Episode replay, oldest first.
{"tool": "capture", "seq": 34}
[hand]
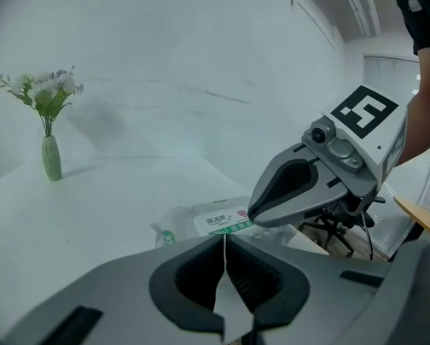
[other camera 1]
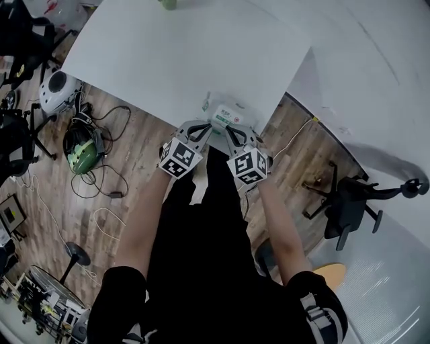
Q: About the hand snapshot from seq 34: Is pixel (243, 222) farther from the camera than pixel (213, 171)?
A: No
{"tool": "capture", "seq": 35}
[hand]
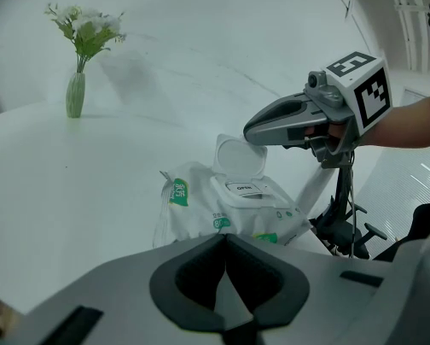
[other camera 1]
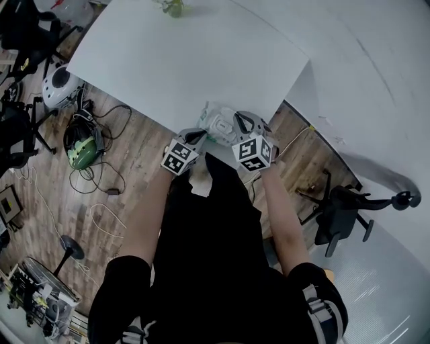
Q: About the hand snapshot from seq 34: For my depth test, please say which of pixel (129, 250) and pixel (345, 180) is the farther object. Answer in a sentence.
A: My answer is pixel (129, 250).
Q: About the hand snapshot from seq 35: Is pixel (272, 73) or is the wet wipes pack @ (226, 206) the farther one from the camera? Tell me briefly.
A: pixel (272, 73)
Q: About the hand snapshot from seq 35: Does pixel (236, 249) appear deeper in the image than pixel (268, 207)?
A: No
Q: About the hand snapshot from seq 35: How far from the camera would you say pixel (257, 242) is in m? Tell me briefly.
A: About 0.086 meters.
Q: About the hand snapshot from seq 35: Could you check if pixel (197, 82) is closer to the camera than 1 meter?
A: Yes
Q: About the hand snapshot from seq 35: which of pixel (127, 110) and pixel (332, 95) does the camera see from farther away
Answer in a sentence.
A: Pixel (127, 110) is further away.
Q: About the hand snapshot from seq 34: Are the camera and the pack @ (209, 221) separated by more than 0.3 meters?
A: No
